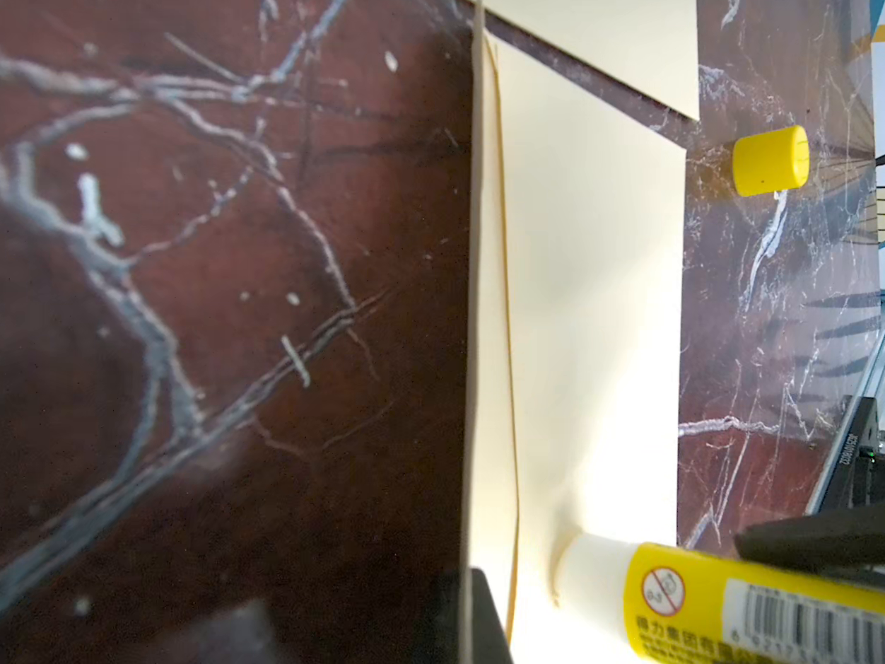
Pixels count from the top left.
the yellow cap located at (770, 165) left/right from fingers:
right 0.141 m
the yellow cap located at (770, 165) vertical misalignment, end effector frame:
up 0.049 m
